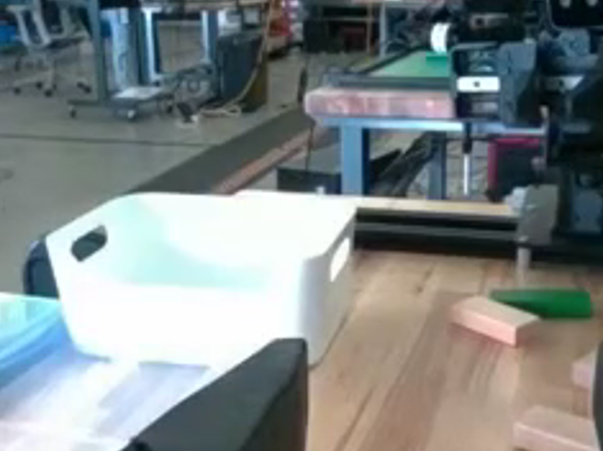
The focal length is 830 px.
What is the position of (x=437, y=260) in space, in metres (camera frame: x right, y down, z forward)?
(0.127, 0.032, 0.759)

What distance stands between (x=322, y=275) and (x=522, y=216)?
1.082 ft

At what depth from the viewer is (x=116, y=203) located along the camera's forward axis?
67.0cm

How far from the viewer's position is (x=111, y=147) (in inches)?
178.61

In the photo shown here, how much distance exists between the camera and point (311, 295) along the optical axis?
0.549 metres

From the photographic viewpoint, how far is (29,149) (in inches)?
178.55

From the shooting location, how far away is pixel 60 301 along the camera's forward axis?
596mm

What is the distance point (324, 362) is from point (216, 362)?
0.073m

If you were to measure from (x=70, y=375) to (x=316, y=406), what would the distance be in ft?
0.557

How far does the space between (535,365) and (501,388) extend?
0.043 meters

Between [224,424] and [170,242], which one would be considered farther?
[170,242]

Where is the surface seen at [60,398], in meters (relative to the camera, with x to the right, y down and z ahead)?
(-0.148, 0.108, 0.534)

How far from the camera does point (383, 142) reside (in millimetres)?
2068

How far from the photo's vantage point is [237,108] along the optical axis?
15.326 ft

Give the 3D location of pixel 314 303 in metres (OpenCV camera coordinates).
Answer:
(0.010, 0.052, 0.553)

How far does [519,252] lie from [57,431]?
43.2cm

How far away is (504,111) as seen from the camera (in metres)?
0.606

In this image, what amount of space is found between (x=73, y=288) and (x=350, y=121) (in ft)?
3.983

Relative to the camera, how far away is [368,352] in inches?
22.81

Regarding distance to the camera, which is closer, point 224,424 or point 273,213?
point 224,424
